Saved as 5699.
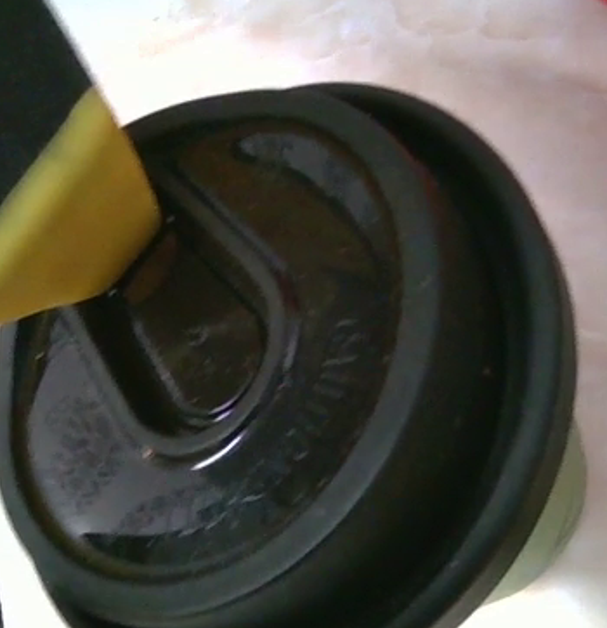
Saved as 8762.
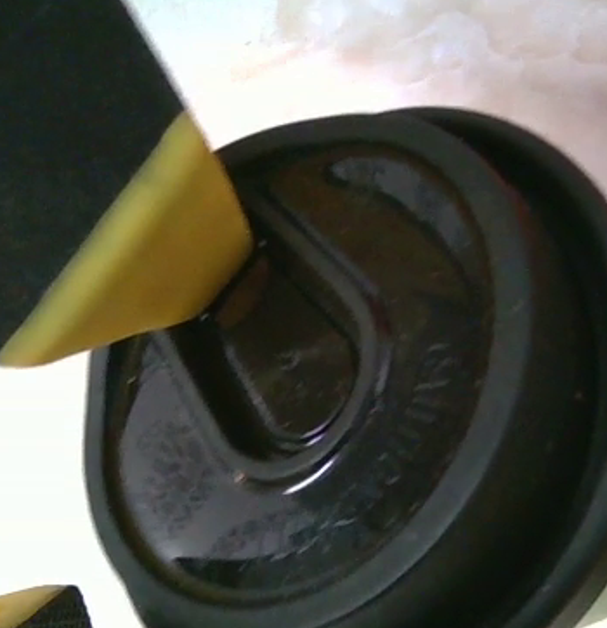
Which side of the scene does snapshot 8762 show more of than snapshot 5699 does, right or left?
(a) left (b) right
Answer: (a) left
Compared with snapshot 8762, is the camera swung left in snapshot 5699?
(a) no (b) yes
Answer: (a) no
